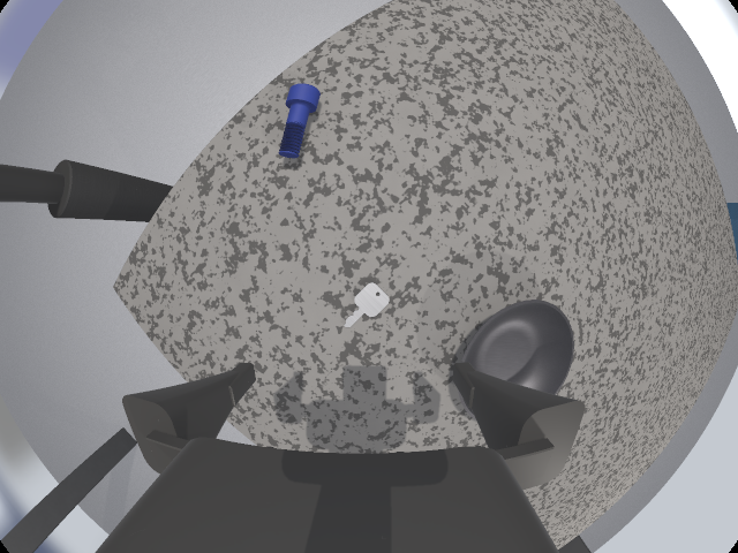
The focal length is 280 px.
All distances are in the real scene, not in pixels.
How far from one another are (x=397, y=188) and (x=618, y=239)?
306 millimetres

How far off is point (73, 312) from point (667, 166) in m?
2.273

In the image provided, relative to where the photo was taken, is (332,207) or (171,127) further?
(171,127)

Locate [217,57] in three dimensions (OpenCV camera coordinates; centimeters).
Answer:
(-64.5, -93.4, 82.0)

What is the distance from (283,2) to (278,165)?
127.0cm

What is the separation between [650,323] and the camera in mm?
286

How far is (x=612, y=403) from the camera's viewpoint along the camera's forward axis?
0.986 feet

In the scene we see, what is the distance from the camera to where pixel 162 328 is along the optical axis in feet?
0.882

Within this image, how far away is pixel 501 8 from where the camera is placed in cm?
22.8

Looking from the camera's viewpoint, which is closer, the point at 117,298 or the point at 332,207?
the point at 332,207

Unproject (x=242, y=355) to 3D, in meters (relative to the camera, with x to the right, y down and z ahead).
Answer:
(-0.135, 0.085, 0.274)

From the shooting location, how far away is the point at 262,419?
28.4 cm

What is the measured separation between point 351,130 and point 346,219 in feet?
0.293

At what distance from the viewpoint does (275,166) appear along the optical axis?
0.827 ft

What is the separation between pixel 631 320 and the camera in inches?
11.16

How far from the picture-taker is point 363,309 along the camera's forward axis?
26.7 cm

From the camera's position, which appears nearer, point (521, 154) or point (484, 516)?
point (484, 516)
